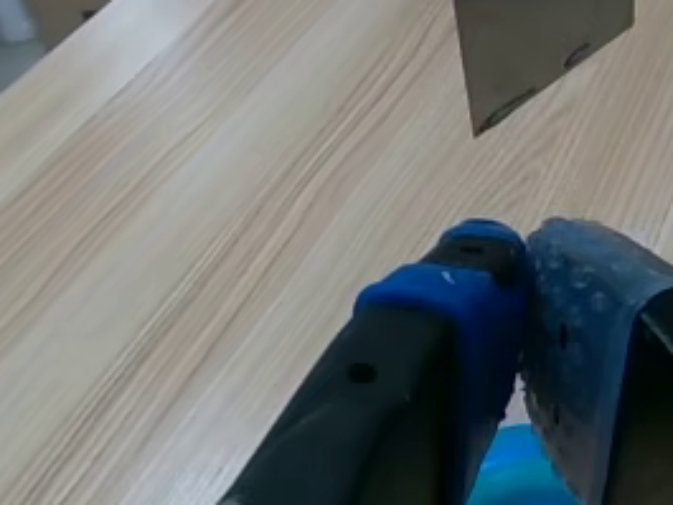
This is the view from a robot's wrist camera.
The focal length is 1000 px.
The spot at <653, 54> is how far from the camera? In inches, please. ~19.5 inches.
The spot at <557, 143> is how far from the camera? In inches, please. ~17.9 inches.
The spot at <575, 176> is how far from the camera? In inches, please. ~17.2 inches.
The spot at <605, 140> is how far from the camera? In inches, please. ~17.7 inches.
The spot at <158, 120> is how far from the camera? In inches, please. ~21.1 inches.
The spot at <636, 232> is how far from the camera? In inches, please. ~15.8 inches.
